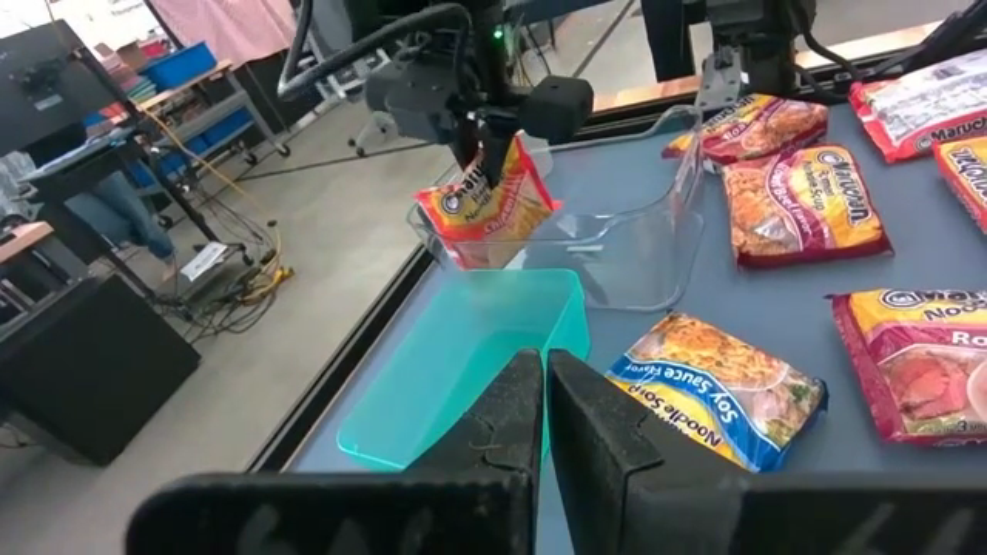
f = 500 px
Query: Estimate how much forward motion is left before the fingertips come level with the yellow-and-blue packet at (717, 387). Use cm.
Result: 16.4
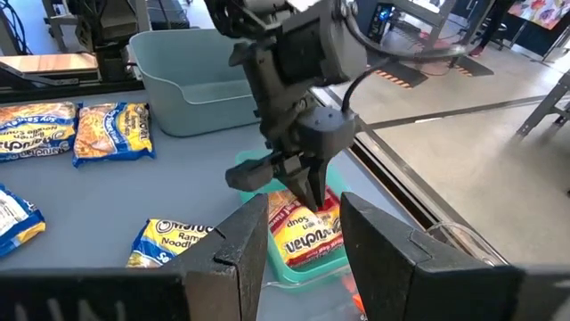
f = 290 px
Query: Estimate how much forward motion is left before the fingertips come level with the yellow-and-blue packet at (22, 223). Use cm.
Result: 17.0
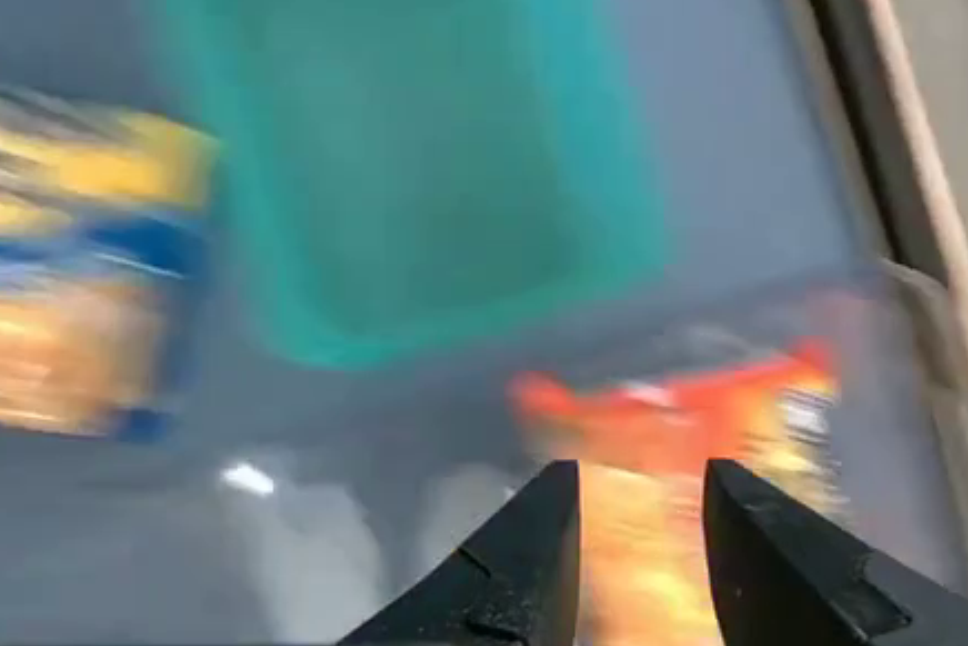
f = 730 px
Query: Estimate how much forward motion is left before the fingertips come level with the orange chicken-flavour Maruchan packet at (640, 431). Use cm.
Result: 13.4
